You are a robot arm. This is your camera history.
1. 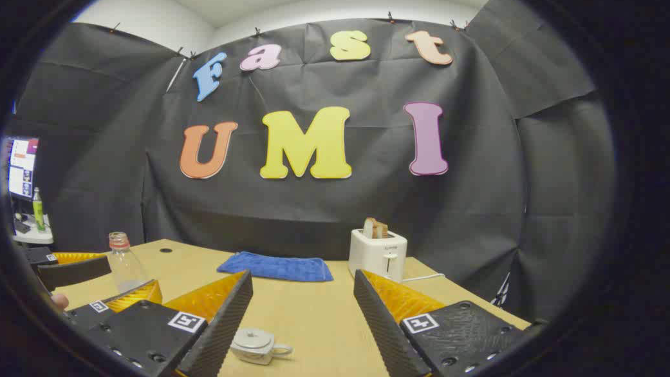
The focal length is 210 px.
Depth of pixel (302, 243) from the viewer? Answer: 0.749 metres
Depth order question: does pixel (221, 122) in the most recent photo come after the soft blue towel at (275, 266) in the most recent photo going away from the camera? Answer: yes
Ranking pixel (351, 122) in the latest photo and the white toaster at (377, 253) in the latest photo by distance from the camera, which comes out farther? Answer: pixel (351, 122) in the latest photo
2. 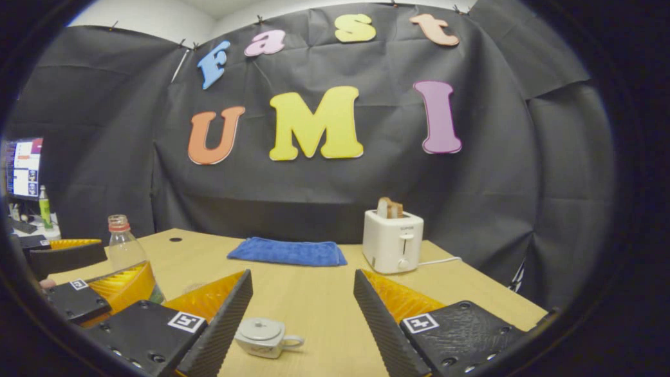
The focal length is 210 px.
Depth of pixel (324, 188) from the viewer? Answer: 0.729 metres
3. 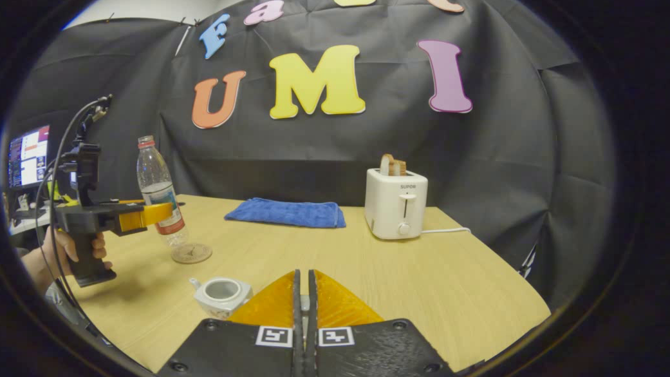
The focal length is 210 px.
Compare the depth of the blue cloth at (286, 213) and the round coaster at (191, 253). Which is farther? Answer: the blue cloth
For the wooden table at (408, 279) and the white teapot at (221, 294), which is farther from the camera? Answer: the wooden table
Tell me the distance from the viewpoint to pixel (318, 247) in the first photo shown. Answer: 0.748 metres
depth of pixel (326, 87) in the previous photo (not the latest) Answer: 0.731 metres
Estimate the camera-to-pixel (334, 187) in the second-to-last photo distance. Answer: 0.723 metres
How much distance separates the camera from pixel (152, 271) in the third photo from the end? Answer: 0.385 metres
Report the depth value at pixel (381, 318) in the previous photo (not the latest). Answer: 0.084 metres
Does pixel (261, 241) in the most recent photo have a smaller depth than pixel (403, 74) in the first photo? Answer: yes
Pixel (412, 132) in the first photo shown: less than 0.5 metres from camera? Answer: no
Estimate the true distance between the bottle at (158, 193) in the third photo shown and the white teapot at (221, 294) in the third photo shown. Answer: 0.196 metres
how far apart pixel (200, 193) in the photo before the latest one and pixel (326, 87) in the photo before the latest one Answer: 0.765 metres
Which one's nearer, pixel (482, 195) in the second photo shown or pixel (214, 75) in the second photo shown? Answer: pixel (482, 195) in the second photo shown
